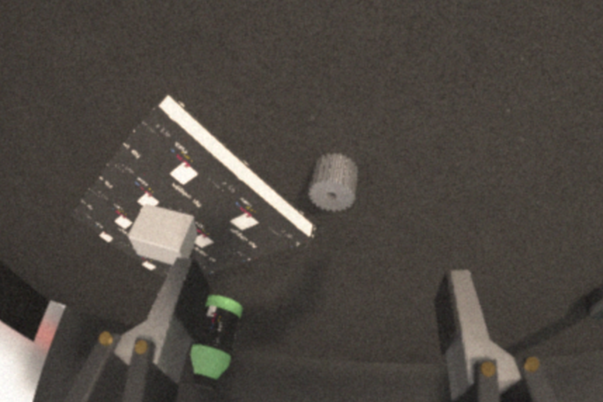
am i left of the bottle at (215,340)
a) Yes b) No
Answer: b
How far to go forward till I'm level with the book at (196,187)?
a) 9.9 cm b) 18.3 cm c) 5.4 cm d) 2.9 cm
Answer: a
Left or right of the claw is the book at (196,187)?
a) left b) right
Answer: a
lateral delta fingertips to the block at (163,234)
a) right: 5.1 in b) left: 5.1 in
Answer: b
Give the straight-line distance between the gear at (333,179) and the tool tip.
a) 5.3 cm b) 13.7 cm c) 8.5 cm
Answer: c
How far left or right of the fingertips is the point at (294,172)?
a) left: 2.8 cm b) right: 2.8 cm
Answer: a
